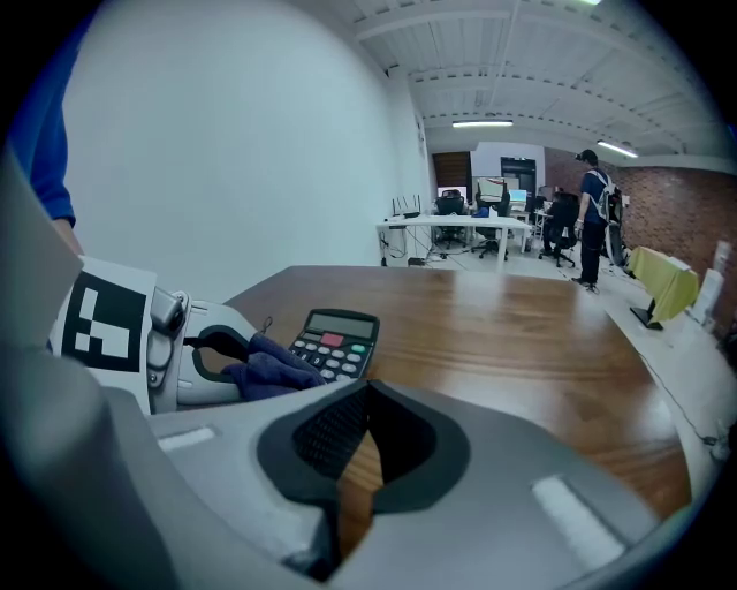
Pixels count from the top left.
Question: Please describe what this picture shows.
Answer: A wide-angle view from a gripper shows a brown wooden table holding a calculator and a dark blue cloth beside a second gripper, with an office and a standing person in the background.

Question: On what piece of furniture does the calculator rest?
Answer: On the brown wooden table.

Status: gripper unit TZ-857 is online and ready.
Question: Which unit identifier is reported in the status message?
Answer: TZ-857

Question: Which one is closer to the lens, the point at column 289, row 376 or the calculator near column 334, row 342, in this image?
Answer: the point at column 289, row 376

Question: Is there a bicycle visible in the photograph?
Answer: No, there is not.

